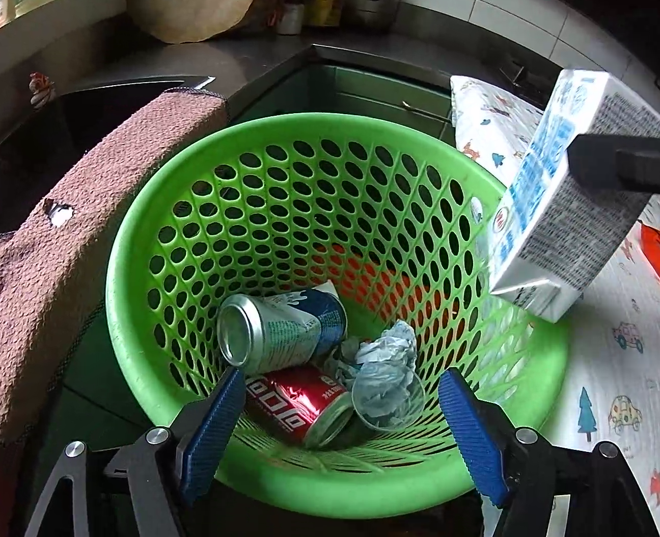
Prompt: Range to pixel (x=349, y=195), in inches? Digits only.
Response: 11.4

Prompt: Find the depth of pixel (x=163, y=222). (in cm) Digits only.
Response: 17.2

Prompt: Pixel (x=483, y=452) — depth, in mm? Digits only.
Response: 68

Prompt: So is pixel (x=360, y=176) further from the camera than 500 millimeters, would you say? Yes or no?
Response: no

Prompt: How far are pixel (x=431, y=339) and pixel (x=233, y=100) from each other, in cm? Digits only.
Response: 35.0

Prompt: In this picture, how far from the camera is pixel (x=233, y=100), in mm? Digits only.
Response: 327

